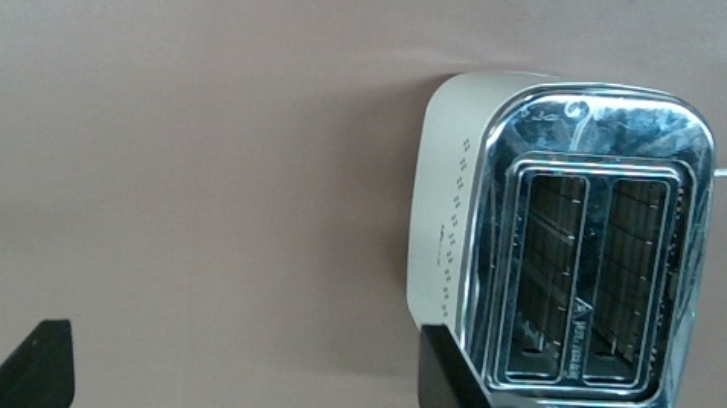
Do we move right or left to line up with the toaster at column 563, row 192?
Going by the photo, right.
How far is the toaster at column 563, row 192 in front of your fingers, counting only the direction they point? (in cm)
21.6cm ahead.
